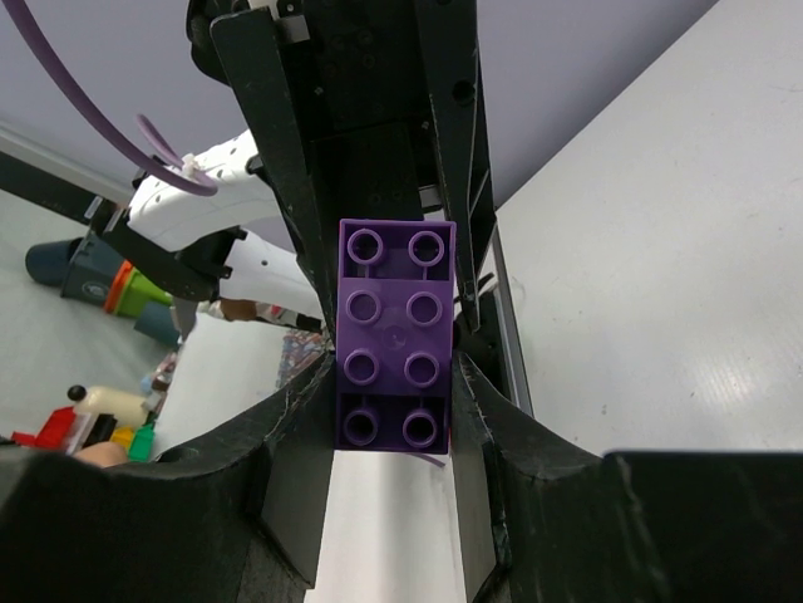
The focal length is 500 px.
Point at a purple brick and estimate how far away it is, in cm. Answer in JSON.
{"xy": [397, 264], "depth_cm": 13.9}
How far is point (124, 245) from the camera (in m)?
0.45
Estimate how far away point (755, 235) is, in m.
0.41
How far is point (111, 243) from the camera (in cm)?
44.7
